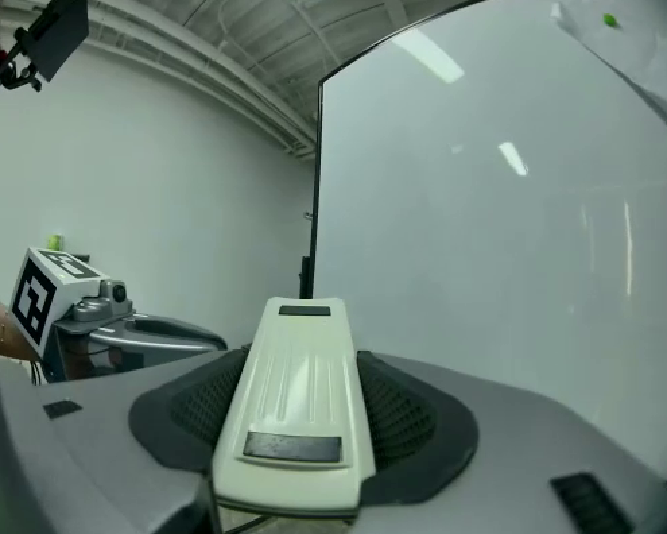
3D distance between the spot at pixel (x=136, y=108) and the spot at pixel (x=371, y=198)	181 centimetres
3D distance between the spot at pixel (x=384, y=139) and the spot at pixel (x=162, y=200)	157 centimetres
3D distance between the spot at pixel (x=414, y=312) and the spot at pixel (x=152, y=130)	190 centimetres
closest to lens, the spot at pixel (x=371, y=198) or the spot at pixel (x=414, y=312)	The spot at pixel (x=414, y=312)
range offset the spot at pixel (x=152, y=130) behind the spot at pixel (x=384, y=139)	57 centimetres
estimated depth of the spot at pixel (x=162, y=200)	113 centimetres
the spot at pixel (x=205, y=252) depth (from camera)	152 centimetres
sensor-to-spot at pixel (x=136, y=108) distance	79 centimetres
